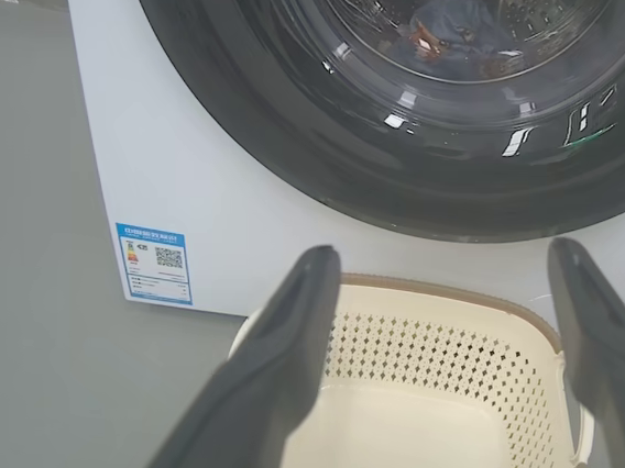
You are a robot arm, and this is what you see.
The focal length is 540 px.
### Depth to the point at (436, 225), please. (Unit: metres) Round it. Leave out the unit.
0.47

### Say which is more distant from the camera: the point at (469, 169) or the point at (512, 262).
point at (512, 262)

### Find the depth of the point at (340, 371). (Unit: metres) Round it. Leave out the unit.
0.62

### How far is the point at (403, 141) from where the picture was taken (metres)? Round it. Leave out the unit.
0.45

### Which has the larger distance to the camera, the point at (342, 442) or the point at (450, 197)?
point at (342, 442)

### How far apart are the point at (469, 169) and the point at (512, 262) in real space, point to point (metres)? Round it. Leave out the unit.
0.15

